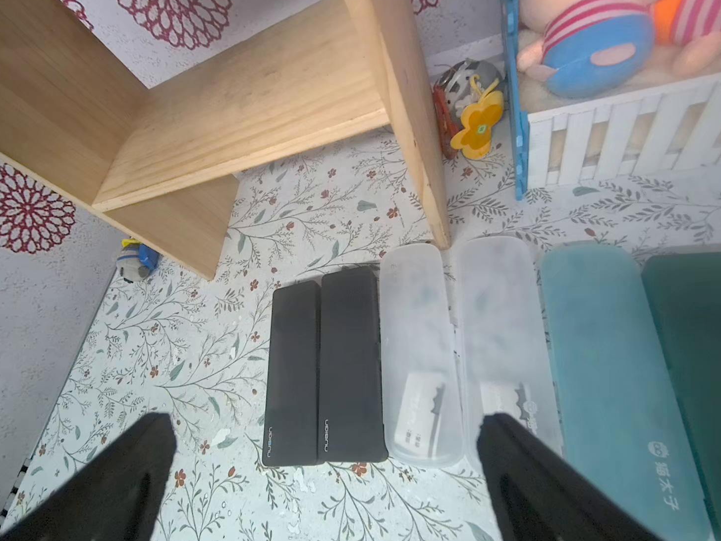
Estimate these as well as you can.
Distance from the claw tips to the dark green case @ (698, 305) is estimated at 0.343m.
Along the tool axis, the light blue case @ (622, 425) sits beyond the tool tip by 0.116m.
Lining my fingers up with the light blue case @ (622, 425) takes a sideways move of 0.235m to the right.
